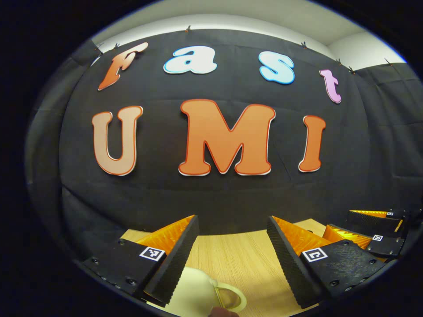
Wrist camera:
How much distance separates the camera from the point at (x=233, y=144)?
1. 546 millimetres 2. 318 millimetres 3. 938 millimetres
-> 1
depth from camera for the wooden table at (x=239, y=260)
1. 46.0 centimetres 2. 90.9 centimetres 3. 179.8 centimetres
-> 1
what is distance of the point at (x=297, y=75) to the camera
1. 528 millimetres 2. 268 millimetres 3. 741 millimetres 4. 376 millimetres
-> 1
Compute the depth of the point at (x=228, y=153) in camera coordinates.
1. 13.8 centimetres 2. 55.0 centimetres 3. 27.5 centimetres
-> 2
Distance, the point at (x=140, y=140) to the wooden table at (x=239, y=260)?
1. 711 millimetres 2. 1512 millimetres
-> 1
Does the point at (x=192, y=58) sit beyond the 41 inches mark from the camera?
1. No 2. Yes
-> 1
